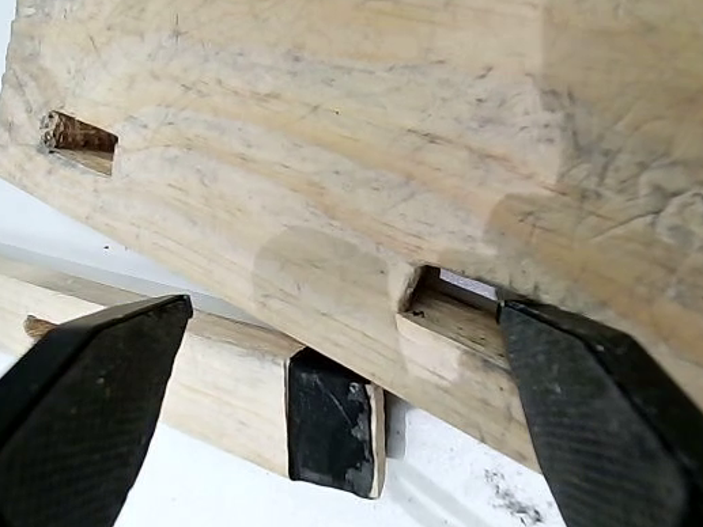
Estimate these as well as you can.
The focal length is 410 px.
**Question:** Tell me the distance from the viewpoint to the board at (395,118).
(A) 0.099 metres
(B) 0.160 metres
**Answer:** A

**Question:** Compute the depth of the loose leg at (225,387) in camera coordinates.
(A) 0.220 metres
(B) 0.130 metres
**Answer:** B

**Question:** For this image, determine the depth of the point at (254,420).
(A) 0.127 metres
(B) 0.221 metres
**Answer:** A

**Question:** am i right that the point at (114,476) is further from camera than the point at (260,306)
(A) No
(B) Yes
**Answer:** A

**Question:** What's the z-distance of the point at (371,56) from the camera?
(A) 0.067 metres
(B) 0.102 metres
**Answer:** B

